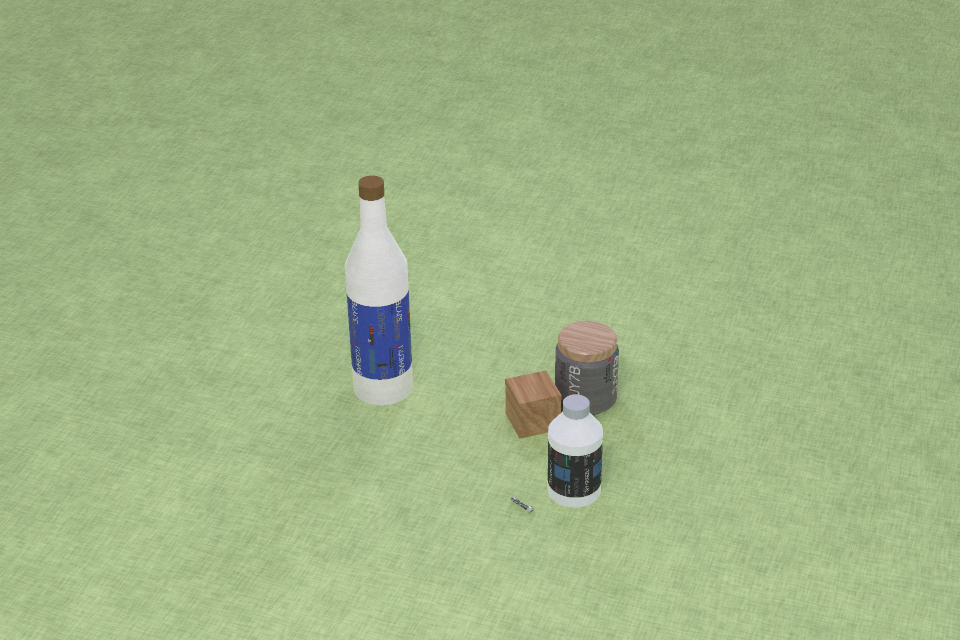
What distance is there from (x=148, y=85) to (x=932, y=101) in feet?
4.304

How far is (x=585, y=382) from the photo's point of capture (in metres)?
2.036

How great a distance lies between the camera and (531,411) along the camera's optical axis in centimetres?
201.9

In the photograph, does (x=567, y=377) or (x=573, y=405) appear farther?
(x=567, y=377)

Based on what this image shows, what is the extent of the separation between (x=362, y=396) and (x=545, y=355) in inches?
9.89

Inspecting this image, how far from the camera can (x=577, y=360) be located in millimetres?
2024

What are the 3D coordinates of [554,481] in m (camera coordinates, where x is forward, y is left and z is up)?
(1.924, -0.086, -0.186)

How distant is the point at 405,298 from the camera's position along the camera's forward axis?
2031mm

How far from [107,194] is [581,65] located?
85.2cm

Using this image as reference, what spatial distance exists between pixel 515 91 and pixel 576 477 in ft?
3.467

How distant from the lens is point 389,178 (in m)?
2.565

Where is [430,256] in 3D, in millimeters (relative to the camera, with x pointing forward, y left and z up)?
(2380, 71, 91)

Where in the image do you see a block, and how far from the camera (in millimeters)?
(531, 403), 2012 millimeters

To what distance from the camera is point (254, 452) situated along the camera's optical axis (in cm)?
202.3

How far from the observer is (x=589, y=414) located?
1.893 m

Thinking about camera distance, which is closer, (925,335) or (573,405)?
(573,405)

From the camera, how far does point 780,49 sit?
9.565ft

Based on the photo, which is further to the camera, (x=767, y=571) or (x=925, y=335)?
(x=925, y=335)
